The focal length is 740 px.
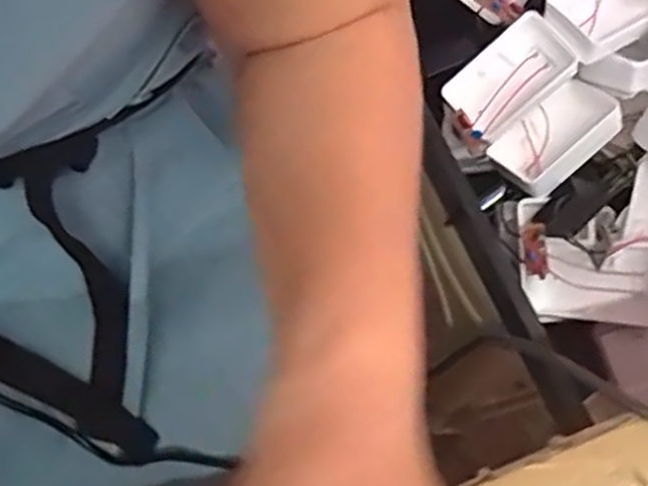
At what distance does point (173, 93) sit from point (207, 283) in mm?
111

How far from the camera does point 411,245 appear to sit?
9.82 inches

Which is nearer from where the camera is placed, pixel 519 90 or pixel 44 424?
pixel 44 424

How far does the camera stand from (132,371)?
1.561 ft

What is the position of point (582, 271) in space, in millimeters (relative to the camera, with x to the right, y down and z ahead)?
(183, 20, 522)

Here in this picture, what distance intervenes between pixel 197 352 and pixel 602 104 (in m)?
0.344

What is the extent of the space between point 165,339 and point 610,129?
0.343 meters

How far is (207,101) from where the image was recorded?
407 millimetres

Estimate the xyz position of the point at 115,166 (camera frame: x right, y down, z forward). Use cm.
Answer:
(-10.9, -4.0, 39.4)

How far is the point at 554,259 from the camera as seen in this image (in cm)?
52.3

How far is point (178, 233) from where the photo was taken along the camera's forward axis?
42.9 cm

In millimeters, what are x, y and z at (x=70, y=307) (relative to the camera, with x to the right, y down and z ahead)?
(-156, 40, 463)

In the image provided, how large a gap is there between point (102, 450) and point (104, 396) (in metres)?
0.036

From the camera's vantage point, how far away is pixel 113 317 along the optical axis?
1.501ft

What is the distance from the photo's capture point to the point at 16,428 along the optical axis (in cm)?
47.8

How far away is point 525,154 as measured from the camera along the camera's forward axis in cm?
56.4

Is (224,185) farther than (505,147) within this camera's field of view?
No

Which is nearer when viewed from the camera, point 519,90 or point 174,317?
point 174,317

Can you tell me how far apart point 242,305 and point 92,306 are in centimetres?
9.9

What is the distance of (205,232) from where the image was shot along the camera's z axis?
0.430 m

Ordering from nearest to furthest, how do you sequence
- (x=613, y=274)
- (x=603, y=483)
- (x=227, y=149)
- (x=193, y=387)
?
(x=603, y=483) → (x=227, y=149) → (x=193, y=387) → (x=613, y=274)

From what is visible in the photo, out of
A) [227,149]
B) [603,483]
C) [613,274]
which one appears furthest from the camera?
[613,274]

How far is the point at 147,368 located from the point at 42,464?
9.1 cm
